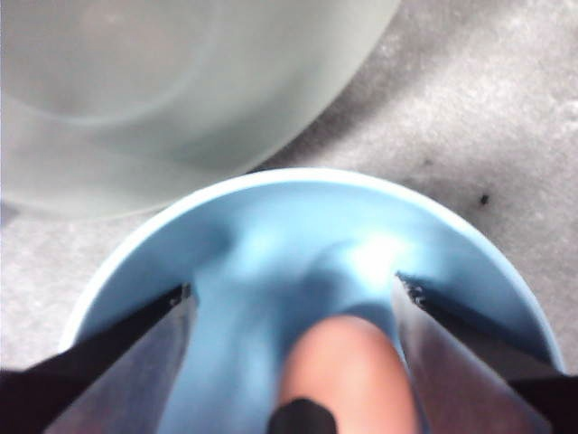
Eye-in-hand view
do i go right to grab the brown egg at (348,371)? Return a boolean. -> True
